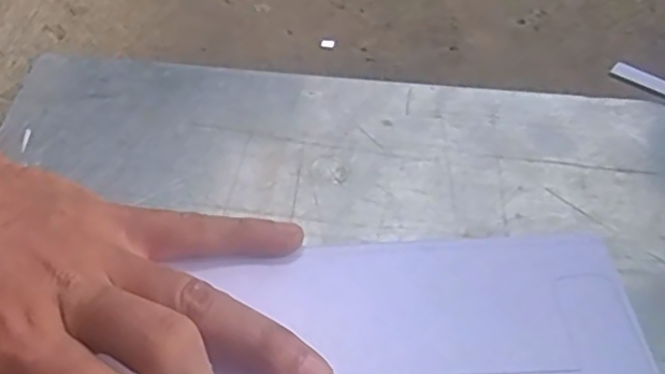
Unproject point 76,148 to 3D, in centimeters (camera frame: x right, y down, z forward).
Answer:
(-11.2, -1.7, 28.9)

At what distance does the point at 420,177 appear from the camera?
285mm

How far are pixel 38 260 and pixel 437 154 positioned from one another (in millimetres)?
165

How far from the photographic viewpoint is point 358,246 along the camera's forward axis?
261mm

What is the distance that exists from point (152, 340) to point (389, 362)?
0.083m

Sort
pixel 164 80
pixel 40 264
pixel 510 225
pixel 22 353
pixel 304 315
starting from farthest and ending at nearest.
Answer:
pixel 164 80 > pixel 510 225 > pixel 304 315 > pixel 40 264 > pixel 22 353

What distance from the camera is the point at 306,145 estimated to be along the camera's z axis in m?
0.294

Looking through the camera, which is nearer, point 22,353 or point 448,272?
point 22,353

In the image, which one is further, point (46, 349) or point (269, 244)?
point (269, 244)

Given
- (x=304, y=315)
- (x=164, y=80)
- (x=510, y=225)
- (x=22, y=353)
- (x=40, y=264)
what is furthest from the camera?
(x=164, y=80)

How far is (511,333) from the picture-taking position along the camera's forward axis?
239 mm

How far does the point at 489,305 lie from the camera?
0.246 meters

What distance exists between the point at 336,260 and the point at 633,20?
147.8cm

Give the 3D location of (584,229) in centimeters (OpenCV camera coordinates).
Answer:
(9.4, 1.6, 27.1)

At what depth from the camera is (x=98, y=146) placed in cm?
29.2

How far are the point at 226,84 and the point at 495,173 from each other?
0.127 metres

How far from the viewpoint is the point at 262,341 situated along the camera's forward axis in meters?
0.215

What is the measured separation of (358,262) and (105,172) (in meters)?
0.115

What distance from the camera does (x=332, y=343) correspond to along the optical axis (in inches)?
9.25

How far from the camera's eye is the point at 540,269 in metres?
0.255

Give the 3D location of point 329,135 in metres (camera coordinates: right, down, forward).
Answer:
(-0.002, -0.022, 0.298)

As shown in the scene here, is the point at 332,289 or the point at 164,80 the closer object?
the point at 332,289
